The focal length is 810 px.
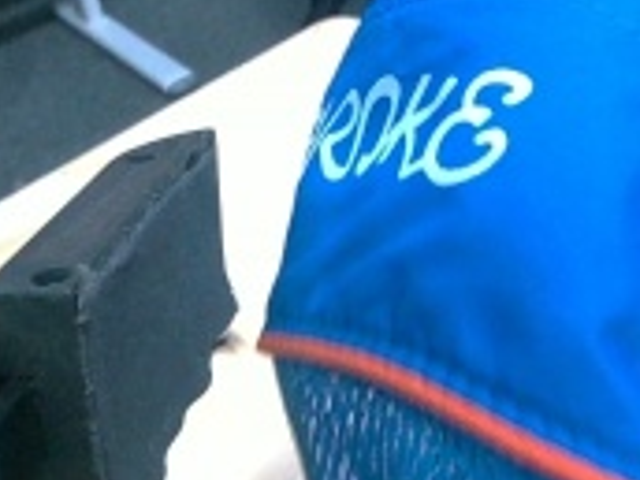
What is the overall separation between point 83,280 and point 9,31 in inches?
78.17

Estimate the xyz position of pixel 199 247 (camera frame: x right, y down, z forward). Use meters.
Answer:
(-0.014, 0.001, 0.099)

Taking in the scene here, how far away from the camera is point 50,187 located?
19.97 inches

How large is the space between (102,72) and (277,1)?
1.413 ft

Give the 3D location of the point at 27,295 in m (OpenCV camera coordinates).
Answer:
(-0.025, 0.005, 0.076)

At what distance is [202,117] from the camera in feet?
1.789

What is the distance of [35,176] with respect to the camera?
1492mm

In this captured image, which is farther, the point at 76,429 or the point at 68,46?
the point at 68,46

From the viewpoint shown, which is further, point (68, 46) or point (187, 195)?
point (68, 46)

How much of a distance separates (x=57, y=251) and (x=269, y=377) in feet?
1.036

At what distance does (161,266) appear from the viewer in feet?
0.294

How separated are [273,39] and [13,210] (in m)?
1.321

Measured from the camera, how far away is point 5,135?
159.3 centimetres

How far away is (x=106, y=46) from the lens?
5.735ft

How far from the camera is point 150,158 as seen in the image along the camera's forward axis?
101 mm

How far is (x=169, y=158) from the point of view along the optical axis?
101mm

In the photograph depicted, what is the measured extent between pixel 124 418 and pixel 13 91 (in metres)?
1.747

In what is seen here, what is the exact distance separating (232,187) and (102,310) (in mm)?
415

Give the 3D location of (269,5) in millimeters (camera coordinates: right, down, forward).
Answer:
(-113, -541, 1848)

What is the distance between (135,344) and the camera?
86 mm
